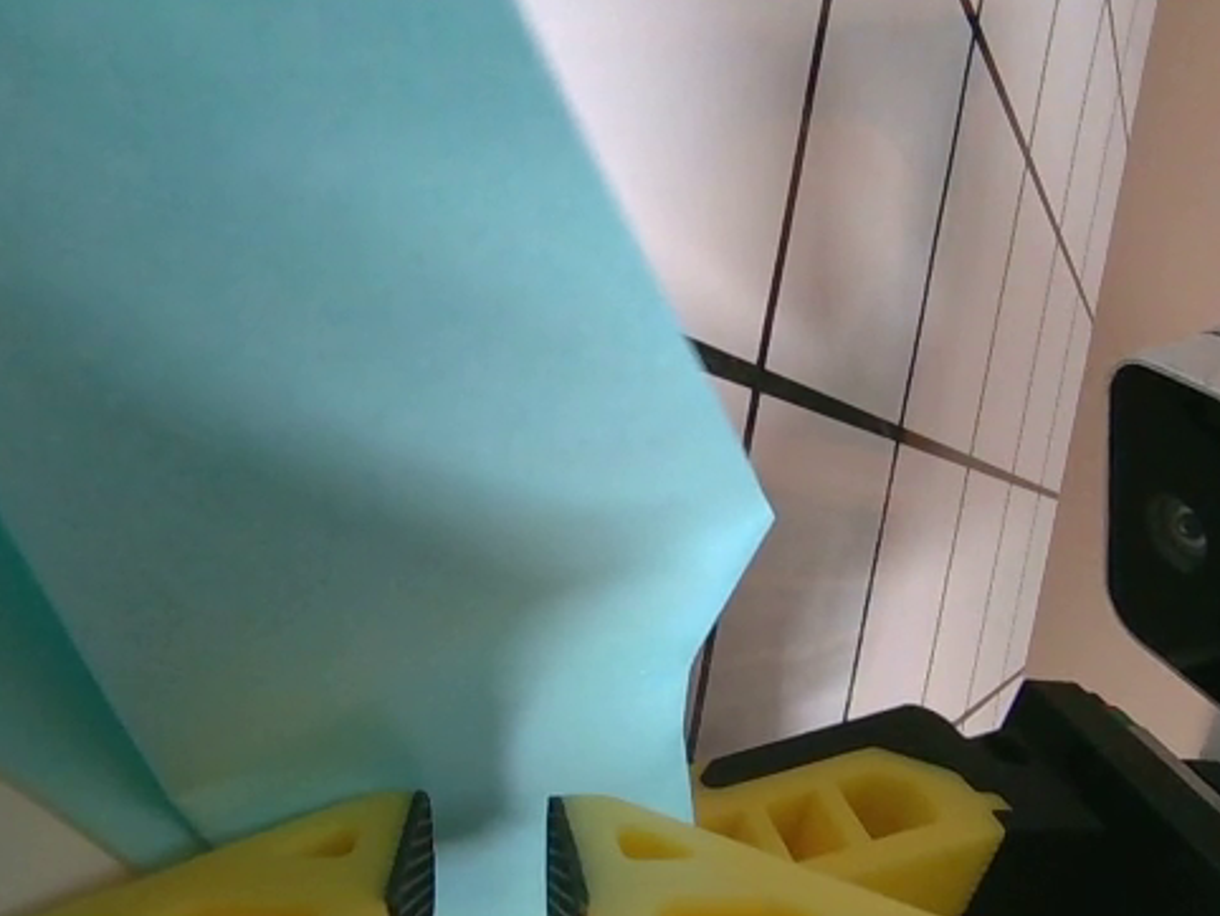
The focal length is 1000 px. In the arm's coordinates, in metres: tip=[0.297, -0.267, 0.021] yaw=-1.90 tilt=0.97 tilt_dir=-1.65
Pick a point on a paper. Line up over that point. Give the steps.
Paper: pixel (302, 368)
Spot straight below the gripper: (431, 814)
Offset right in the picture ≈ -0.012 m
Offset up in the picture ≈ 0.045 m
Picture right, in the arm's axes = (cos(yaw), sin(yaw)) = (cos(-1.90), sin(-1.90)) = (-0.323, -0.946)
Picture up, in the arm's axes = (-sin(yaw), cos(yaw)) = (0.946, -0.323)
Move = offset right * picture right + offset up * picture up = -0.012 * (-0.323, -0.946) + 0.045 * (0.946, -0.323) = (0.046, -0.003) m
Target = tip + move = (0.297, -0.267) + (0.046, -0.003) = (0.343, -0.270) m
Distance to move = sqrt(0.046^2 + (-0.003)^2) = 0.046 m
Lined up before moving (within 0.02 m)? 0.046 >= 0.02, so no
